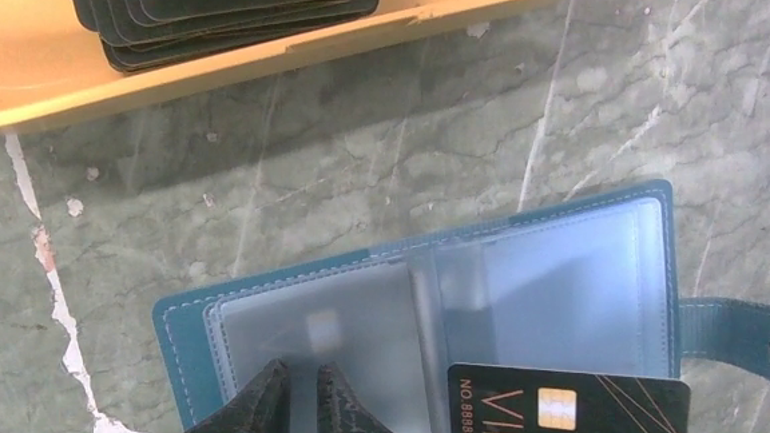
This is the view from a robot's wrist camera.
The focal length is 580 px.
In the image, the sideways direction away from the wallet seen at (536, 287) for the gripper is left.
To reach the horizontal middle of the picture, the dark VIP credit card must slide left.
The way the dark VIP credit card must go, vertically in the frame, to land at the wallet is up.
